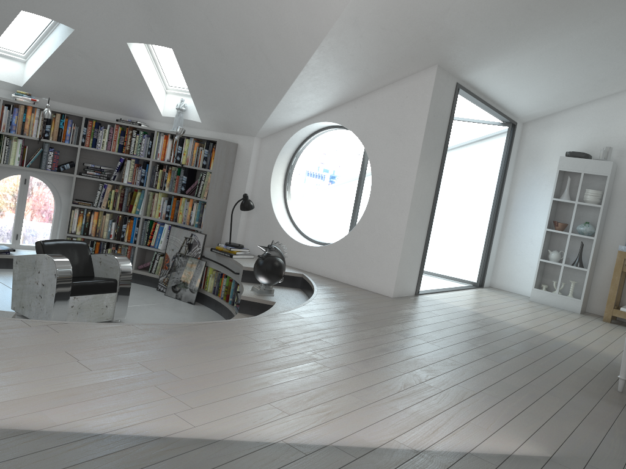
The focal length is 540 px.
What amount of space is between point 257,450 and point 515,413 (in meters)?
1.60

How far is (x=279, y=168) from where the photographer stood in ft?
22.5

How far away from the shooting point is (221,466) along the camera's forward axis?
1868 millimetres

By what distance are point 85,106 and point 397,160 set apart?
4261mm

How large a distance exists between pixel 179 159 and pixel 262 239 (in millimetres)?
1516

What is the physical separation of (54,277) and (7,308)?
34.5 inches

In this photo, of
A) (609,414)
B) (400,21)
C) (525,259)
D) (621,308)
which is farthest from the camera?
(525,259)

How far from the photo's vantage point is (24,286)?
16.5ft

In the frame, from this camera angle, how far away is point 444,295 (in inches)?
253

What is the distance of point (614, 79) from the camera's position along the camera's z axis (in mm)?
6694

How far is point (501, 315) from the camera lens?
229 inches

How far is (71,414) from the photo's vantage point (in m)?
2.04

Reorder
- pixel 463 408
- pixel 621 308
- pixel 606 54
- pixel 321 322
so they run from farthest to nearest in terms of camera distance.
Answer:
1. pixel 621 308
2. pixel 606 54
3. pixel 321 322
4. pixel 463 408

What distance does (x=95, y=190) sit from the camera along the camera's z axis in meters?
7.34

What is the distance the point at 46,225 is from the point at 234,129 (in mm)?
28534

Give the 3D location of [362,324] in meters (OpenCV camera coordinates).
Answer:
(0.39, 0.84, 4.27)

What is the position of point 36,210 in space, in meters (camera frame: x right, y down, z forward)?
(-15.80, -0.45, 31.02)

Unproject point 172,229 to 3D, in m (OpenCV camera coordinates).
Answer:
(-1.81, 0.14, 6.99)

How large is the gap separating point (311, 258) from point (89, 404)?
14.1 ft

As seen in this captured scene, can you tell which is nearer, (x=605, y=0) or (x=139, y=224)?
(x=605, y=0)

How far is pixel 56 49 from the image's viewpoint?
6217 mm

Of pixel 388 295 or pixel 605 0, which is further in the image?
pixel 388 295

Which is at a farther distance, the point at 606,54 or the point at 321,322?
the point at 606,54
